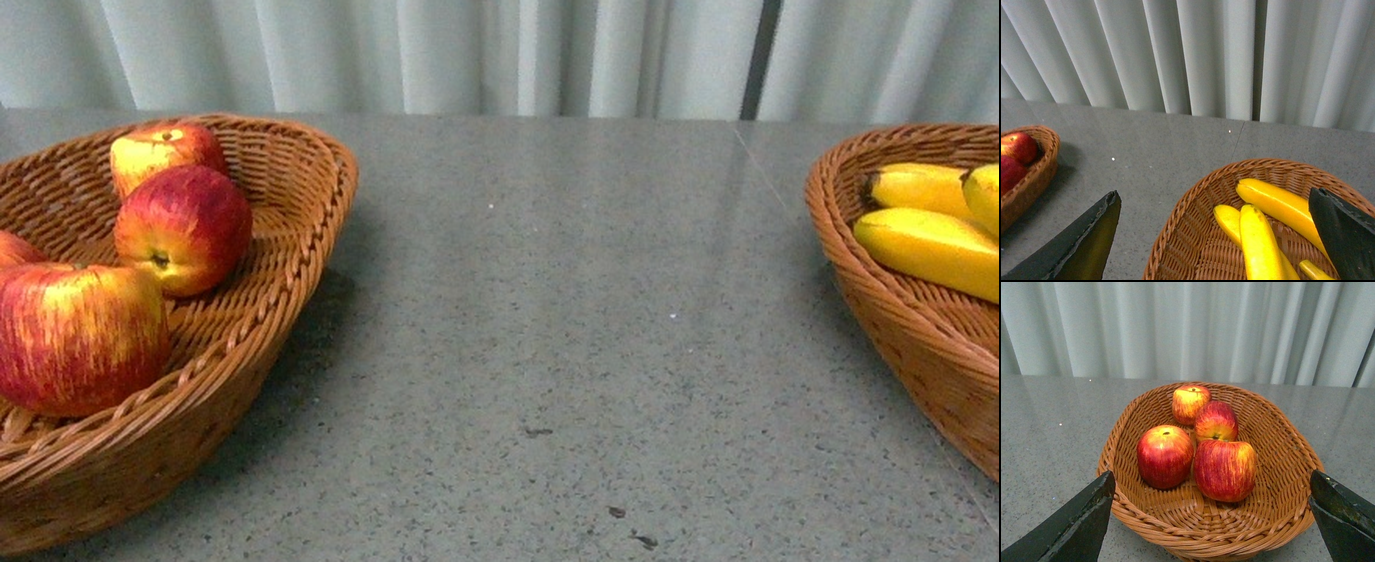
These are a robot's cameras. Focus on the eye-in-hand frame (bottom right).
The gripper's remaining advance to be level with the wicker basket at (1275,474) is 6 inches.
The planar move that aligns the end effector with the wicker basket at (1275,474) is 4 inches to the right and 5 inches down.
